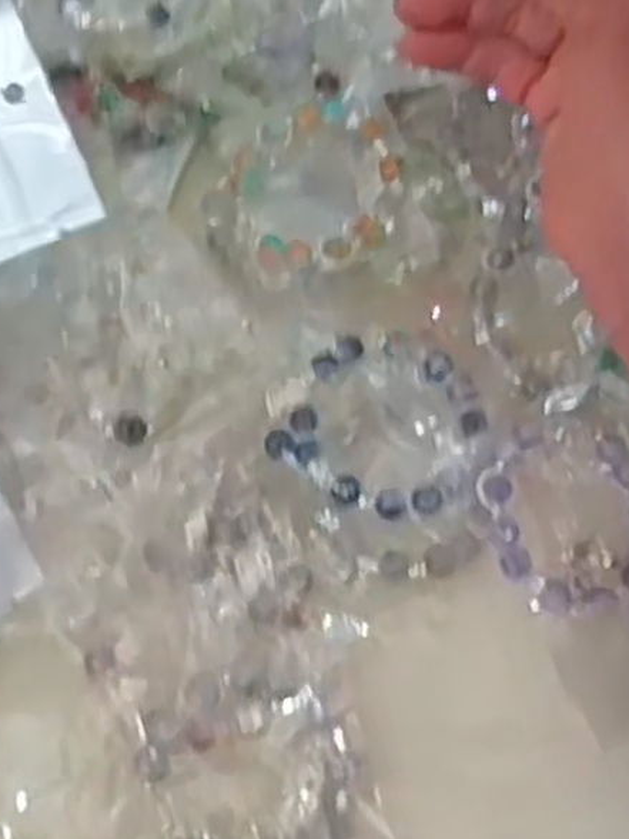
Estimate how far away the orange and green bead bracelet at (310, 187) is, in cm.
36.3
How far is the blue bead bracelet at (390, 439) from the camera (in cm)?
33.9
